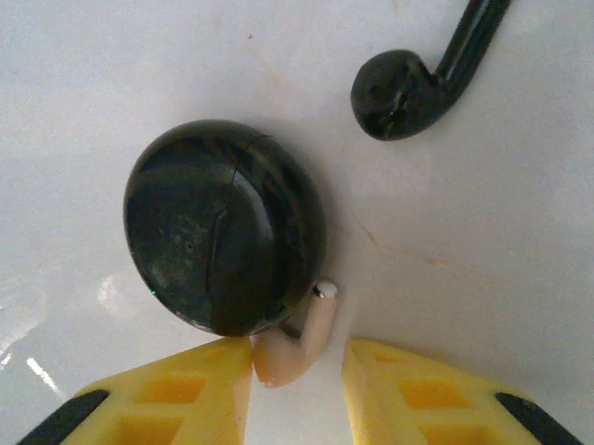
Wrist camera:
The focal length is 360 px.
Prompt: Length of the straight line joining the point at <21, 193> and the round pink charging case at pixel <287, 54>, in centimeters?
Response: There isn't a round pink charging case in this view.

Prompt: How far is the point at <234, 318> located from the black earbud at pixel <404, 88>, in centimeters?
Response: Around 5.6 cm, point to point.

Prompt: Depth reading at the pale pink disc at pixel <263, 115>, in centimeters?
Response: I can't tell, because I don't see any pale pink disc.

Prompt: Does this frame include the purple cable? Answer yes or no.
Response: no

